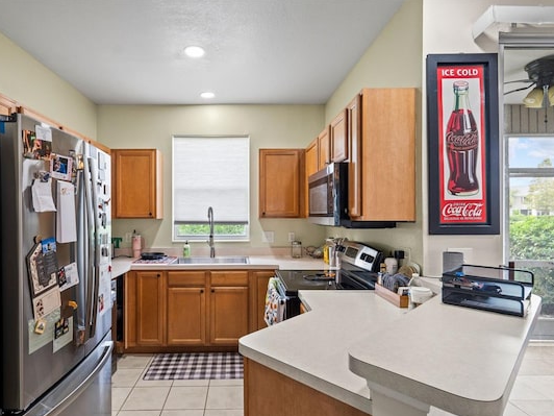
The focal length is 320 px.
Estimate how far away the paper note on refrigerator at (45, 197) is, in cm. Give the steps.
Edges: (39, 179), (39, 212)
Actual size ≈ 13.7 cm
Size in pixels = 212 - 179 = 33 px
Distance = focal length * actual size / size in pixels = 320 * 13.7 / 33 = 132.8 cm
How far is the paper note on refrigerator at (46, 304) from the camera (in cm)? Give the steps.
Edges: (33, 311), (60, 295)
Actual size ≈ 12.9 cm
Size in pixels = sqrt((60 - 33)^2 + (311 - 295)^2) = 31 px
Distance = focal length * actual size / size in pixels = 320 * 12.9 / 31 = 133.2 cm
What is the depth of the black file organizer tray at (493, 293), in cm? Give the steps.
Edges: (440, 279), (531, 294)
Actual size ≈ 33.7 cm
Size in pixels = sqrt((531 - 440)^2 + (294 - 279)^2) = 92 px
Distance = focal length * actual size / size in pixels = 320 * 33.7 / 92 = 117.2 cm
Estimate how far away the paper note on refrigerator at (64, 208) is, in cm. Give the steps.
Edges: (66, 181), (66, 243)
Actual size ≈ 28.0 cm
Size in pixels = 243 - 181 = 62 px
Distance = focal length * actual size / size in pixels = 320 * 28.0 / 62 = 144.5 cm
